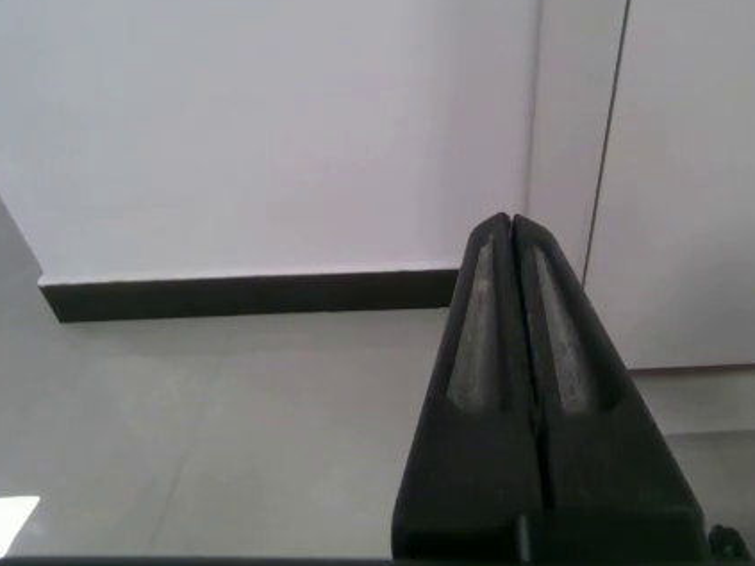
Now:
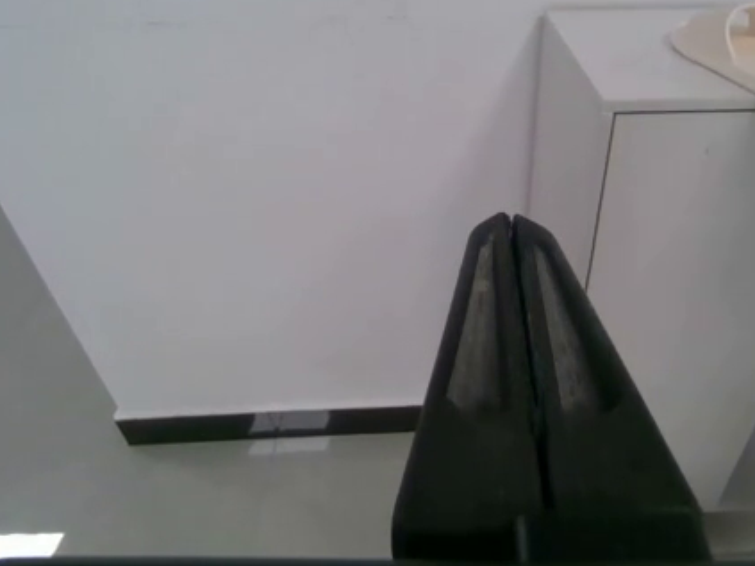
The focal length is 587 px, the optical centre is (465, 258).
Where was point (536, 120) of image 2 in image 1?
out of view
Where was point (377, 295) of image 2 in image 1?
[354, 104]
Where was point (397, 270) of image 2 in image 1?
[378, 65]
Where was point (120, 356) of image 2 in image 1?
[39, 195]
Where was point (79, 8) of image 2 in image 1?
out of view
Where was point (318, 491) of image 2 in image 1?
[286, 366]
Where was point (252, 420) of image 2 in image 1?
[208, 289]
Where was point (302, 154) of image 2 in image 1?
out of view
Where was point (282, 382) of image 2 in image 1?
[243, 237]
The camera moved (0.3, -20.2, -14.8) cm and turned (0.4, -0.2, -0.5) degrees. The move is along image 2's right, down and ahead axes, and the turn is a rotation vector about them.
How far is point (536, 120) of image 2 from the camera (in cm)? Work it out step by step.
In image 1: out of view, so can't triangulate
Depth by eye ≈ 61.1 cm
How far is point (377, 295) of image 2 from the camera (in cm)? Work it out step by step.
In image 1: (354, 104)
Lens distortion: small
With the camera's turn undone = (354, 104) rotated by (-0.4, 0.2, 0.5) degrees = (358, 108)
Disparity in y = 108 − 295 = -187 px
Pixels from centre = 108 − 258 = -150 px
Depth = (focal length × move down − pixels from centre × move ahead) / disparity = (587 × (-20.2) − (-150) × (-14.8)) / (-187) = (-11857.4 − 2220) / (-187) = -14077.4 / (-187) = 75.3 cm
